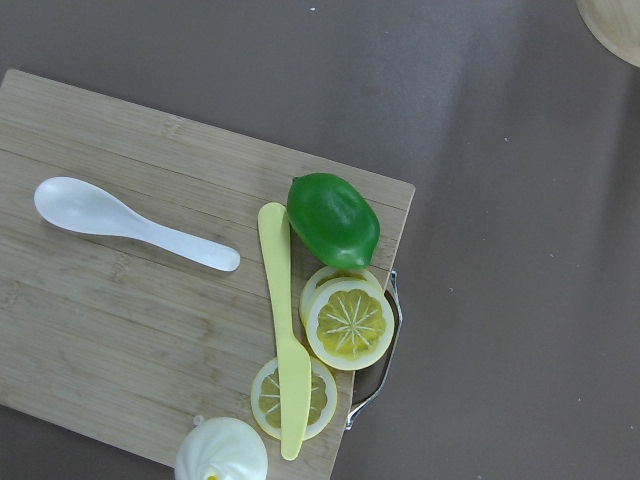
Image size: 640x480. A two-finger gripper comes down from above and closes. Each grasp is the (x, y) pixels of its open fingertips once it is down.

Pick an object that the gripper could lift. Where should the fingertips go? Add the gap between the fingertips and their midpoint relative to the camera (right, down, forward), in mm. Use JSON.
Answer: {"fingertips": [[135, 254], [153, 202]], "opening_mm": 40, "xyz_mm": [-129, -7, 339]}

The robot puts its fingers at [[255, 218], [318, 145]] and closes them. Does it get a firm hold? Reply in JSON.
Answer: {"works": false, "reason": "slips"}

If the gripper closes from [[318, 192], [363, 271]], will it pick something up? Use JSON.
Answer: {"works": false, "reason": "finger_hits_object"}

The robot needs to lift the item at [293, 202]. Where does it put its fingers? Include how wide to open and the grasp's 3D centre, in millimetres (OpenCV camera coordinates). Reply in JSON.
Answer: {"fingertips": [[295, 257], [370, 188]], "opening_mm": 71, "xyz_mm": [8, -11, 319]}

